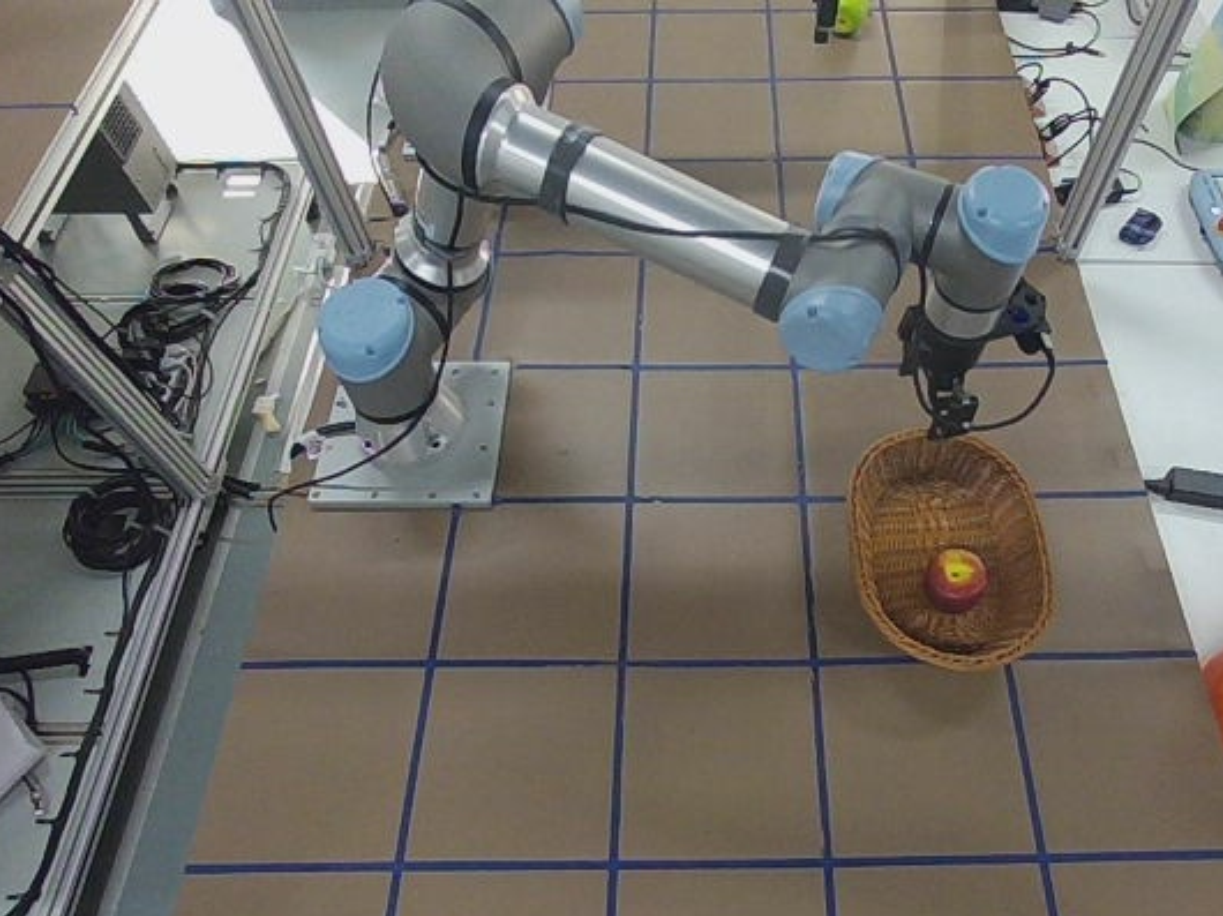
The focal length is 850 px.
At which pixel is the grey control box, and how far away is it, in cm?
(128, 167), 219.9 cm
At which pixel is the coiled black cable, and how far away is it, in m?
(114, 524), 1.995 m
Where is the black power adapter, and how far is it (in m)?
(1184, 485), 1.257 m
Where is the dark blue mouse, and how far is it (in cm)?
(1143, 227), 152.7 cm
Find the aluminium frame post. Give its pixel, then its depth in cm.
(1152, 49), 110.2 cm
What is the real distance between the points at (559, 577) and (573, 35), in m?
0.620
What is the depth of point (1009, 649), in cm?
99.8
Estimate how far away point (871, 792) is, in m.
0.984
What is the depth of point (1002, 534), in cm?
111.4
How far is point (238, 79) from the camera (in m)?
1.237
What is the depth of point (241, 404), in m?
2.136
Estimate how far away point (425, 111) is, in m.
0.685
